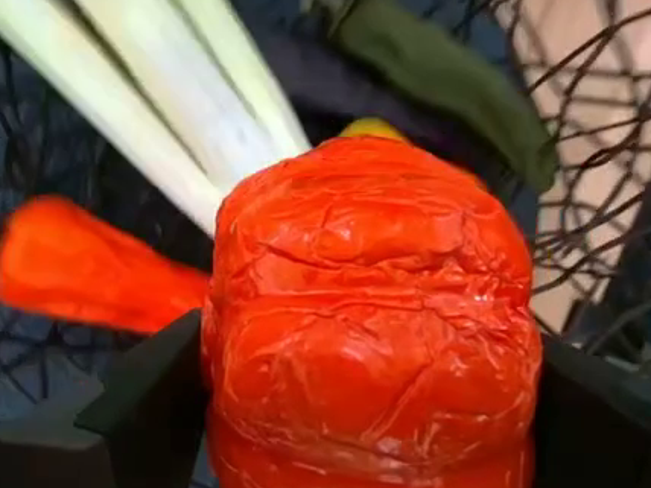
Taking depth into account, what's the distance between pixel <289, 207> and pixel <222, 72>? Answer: ~10 centimeters.
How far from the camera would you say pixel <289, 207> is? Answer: ~8 centimeters.
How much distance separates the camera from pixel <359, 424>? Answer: ~7 centimeters.
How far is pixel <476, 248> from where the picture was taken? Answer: ~8 centimeters.
